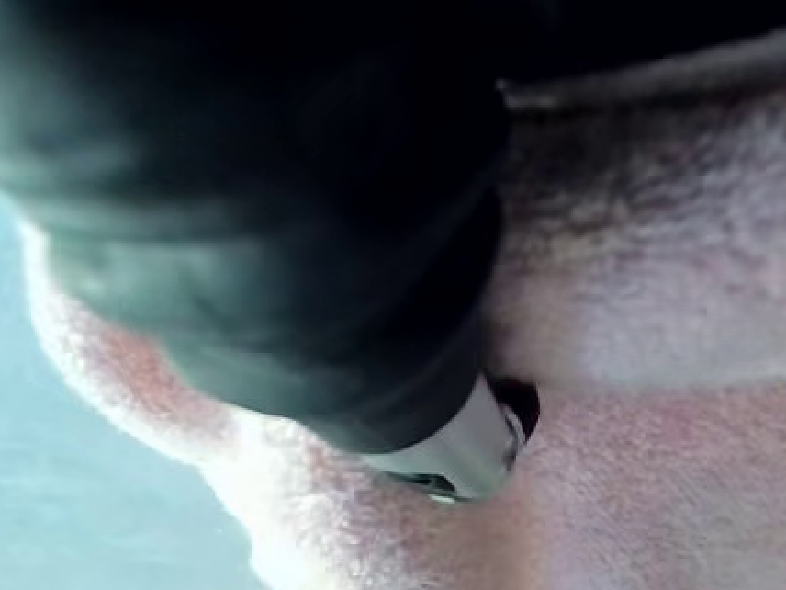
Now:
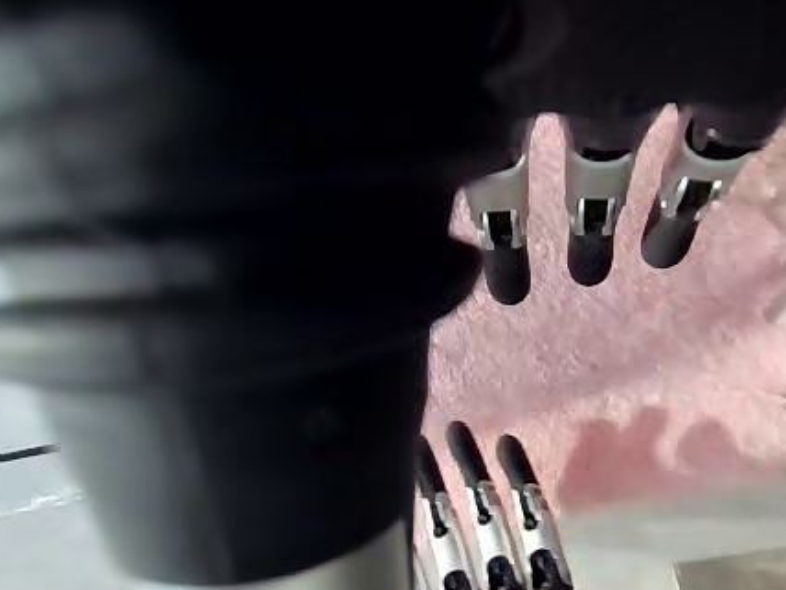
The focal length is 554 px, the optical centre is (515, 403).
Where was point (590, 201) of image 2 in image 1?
moved
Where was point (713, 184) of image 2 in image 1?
moved
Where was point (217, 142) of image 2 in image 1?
on the gripper
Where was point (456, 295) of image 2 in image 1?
on the gripper
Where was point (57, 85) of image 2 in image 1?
moved
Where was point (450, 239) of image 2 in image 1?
on the gripper
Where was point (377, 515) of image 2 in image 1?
on the gripper
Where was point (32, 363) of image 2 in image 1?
moved
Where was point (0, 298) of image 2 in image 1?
moved
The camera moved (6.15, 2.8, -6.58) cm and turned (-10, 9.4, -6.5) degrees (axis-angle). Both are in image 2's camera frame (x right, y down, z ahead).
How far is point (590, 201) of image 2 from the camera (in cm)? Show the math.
Same point in image 1: it moved, so can't triangulate
Depth by eye ≈ 14.7 cm
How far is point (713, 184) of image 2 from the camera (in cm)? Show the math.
Same point in image 1: it moved, so can't triangulate
Depth by eye ≈ 13.3 cm
